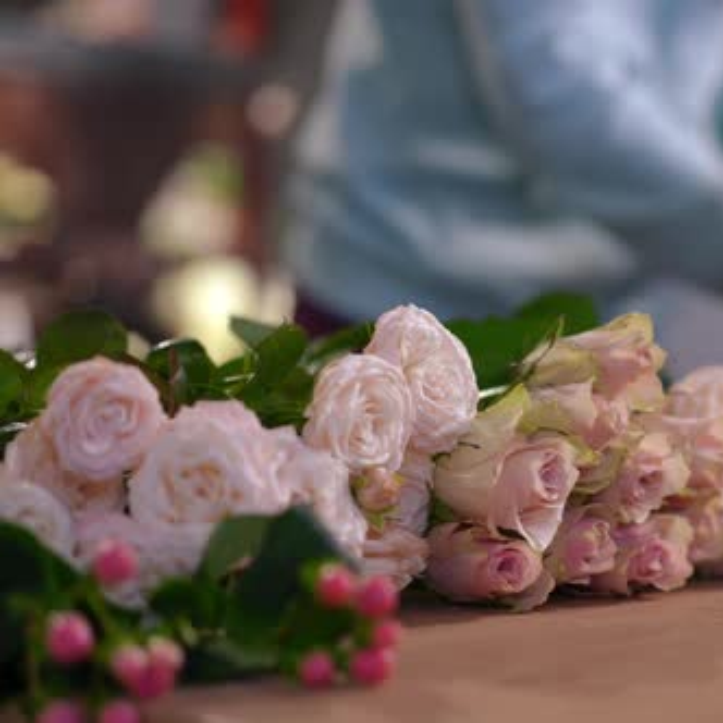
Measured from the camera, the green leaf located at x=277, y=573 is 902 mm away.
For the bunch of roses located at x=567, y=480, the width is 150 mm.
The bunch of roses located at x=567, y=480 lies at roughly 1035 mm from the camera.
